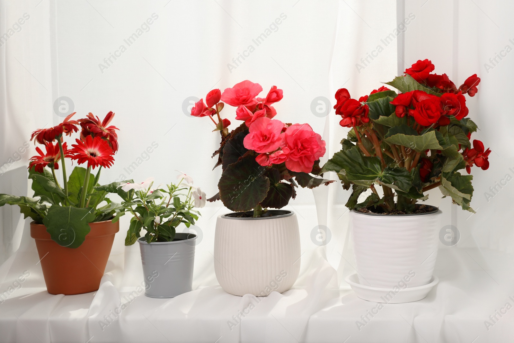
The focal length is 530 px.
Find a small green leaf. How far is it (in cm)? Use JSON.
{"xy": [354, 165], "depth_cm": 76.5}
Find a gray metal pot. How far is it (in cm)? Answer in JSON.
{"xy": [168, 266], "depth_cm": 81.4}
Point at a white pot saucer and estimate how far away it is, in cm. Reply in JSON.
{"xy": [390, 293], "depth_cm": 76.0}
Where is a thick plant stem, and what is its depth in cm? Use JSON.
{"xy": [63, 168], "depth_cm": 83.9}
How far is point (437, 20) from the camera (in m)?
0.872
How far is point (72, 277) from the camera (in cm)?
84.0
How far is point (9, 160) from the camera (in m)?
0.902
